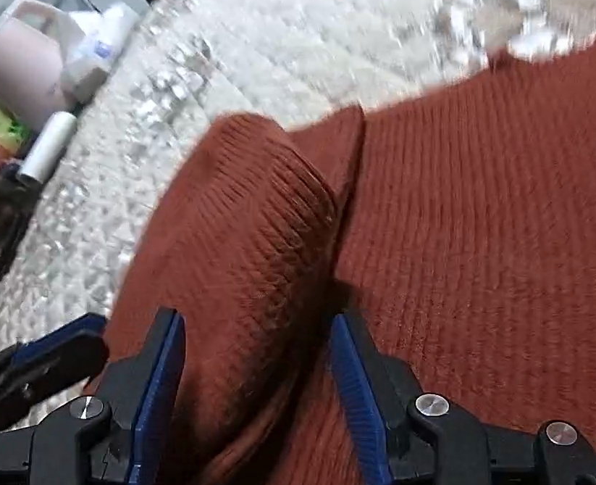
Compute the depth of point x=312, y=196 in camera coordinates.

around 5.2 inches

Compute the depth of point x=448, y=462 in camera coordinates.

around 2.6 inches

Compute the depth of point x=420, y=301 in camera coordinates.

around 5.0 inches

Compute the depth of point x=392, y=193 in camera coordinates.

around 6.1 inches

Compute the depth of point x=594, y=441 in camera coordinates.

around 3.1 inches

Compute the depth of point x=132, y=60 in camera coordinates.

around 21.0 inches

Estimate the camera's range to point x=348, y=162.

around 6.6 inches

